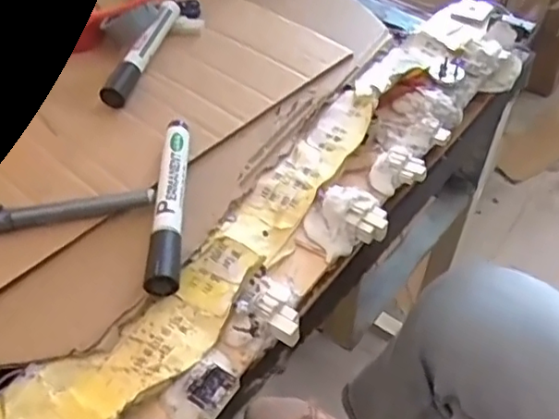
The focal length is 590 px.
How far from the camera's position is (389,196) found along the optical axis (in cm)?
38.2

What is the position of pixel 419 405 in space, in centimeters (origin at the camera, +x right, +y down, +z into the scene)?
(11.2, 15.7, 46.6)

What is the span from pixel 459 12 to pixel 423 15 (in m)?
0.047

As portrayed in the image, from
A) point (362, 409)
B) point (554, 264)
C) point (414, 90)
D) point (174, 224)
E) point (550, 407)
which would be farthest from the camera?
point (554, 264)

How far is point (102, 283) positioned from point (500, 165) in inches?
52.91

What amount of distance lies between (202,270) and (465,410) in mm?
220

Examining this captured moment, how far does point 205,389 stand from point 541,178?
1.423 metres

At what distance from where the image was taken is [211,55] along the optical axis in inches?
19.03

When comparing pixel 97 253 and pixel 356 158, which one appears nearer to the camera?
pixel 97 253

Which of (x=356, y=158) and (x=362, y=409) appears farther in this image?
(x=362, y=409)

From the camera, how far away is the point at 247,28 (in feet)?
1.650

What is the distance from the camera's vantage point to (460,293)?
0.421 meters

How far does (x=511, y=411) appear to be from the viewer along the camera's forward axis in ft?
1.296

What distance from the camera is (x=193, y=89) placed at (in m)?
0.450

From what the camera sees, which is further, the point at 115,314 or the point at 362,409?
the point at 362,409

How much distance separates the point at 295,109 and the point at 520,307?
8.42 inches

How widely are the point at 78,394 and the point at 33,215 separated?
116 millimetres

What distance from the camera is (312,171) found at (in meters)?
0.387

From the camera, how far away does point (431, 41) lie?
488 mm

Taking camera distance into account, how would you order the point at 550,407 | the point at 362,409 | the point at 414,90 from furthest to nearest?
the point at 362,409, the point at 414,90, the point at 550,407

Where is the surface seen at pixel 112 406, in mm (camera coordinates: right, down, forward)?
(-81, 95, 292)

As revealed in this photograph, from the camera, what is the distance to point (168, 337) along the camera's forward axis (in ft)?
1.033

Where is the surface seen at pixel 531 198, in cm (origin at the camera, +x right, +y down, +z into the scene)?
(64.8, -2.9, 147.9)
